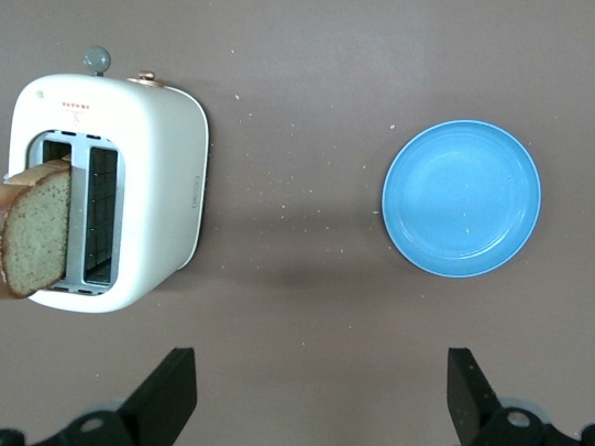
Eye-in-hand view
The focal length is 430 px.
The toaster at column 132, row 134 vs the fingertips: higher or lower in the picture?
In the picture, the toaster at column 132, row 134 appears higher than the fingertips.

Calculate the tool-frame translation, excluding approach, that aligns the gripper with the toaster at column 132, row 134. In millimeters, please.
It's 183 millimeters to the left and 97 millimeters up.

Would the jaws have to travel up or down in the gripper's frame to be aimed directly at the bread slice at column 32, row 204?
You'd move up.

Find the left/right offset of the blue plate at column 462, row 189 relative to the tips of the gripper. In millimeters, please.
About 153 millimeters to the right, I think.

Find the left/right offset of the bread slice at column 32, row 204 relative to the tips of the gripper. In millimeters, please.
About 246 millimeters to the left, I think.

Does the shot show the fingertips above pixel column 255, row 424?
Yes.

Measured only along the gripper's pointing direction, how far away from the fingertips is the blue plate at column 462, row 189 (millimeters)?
Approx. 385 millimeters.

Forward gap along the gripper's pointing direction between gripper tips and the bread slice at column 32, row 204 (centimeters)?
The bread slice at column 32, row 204 is 18.0 centimeters ahead.

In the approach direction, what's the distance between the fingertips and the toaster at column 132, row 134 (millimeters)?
I'd say 221 millimeters.

